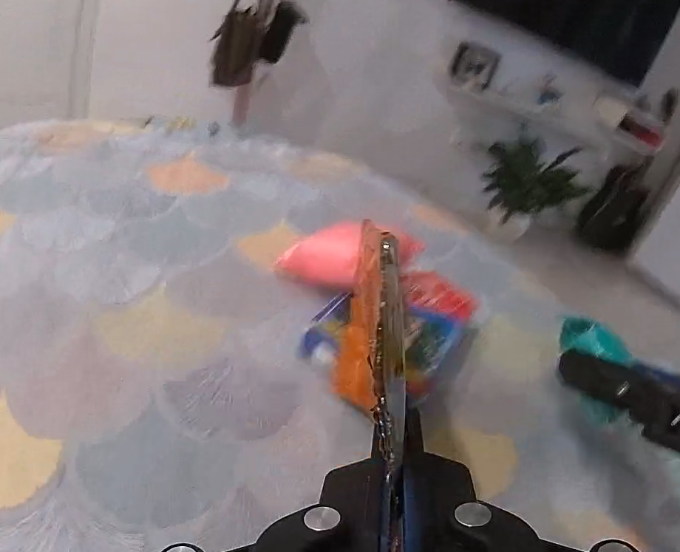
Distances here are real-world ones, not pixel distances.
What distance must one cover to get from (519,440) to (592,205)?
94.83 inches

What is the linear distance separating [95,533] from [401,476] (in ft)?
0.36

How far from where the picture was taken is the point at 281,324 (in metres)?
0.22

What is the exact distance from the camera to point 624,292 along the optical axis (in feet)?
6.53

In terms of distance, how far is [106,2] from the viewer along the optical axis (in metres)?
1.29

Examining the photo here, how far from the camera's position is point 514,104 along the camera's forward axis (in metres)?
1.71

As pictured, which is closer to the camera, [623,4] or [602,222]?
[623,4]

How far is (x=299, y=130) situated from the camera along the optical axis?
1.78 metres

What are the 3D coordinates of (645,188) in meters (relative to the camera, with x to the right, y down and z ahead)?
(1.682, -0.531, 2.103)

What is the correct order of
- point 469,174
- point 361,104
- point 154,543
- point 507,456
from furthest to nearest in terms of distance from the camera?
point 469,174 → point 361,104 → point 507,456 → point 154,543

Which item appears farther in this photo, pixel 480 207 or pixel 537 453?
pixel 480 207

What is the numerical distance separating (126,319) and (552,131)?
2116 mm

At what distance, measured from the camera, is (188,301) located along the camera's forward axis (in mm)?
214

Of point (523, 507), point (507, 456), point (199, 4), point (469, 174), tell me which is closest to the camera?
point (523, 507)

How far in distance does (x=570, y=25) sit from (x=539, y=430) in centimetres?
191.7

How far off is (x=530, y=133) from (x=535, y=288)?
183.8 centimetres

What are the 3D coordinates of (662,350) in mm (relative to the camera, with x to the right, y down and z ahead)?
(1475, 321, 1694)

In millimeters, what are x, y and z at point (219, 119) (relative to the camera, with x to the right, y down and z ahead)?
(-488, -620, 1689)

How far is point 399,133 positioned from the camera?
185.3 centimetres

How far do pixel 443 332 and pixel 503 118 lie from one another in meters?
1.89

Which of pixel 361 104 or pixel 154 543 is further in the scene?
pixel 361 104

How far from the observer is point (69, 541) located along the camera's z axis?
11.3 cm

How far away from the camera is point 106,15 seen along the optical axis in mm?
1323
